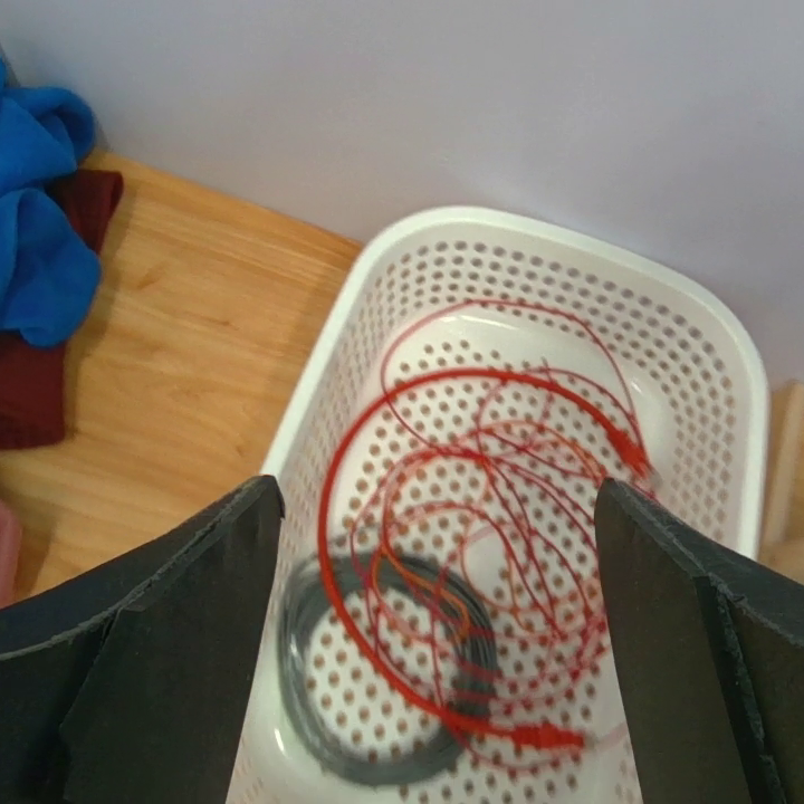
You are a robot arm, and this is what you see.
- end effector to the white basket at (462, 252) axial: 27 centimeters
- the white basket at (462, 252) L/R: Right
